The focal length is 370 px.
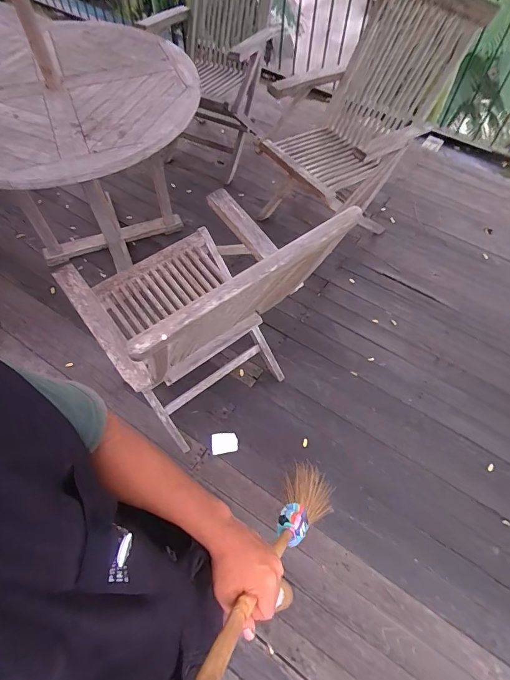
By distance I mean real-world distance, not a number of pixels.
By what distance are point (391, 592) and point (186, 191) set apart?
2.13 meters

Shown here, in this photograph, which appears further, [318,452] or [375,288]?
[375,288]

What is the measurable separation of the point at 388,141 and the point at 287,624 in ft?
5.76

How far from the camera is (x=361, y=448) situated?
1486 millimetres

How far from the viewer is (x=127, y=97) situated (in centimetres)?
125.3

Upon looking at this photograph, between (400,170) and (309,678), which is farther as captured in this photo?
(400,170)

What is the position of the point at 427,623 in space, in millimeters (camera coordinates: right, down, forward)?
(553, 909, 1192)

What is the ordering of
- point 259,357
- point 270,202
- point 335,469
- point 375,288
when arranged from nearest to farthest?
point 335,469 < point 259,357 < point 375,288 < point 270,202

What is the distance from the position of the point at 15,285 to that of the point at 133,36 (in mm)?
1210

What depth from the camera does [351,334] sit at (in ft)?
5.69

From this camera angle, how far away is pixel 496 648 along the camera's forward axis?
3.889 ft

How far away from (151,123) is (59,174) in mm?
346

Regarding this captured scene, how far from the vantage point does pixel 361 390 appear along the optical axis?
1.58m

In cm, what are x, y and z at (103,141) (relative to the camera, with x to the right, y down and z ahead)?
(-45.3, -59.2, 110.8)

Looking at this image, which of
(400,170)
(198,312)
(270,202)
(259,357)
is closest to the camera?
(198,312)

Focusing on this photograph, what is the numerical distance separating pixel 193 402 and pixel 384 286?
112.0 cm

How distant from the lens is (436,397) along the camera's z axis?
1590 millimetres

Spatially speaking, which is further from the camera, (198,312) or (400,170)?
(400,170)

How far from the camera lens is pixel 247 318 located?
4.113ft

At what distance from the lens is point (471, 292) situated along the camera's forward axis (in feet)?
6.49

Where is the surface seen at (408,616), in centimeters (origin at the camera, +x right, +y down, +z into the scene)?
(49.5, 89.0, 119.7)

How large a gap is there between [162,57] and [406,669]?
2144 millimetres

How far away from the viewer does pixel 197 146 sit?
233.6 centimetres
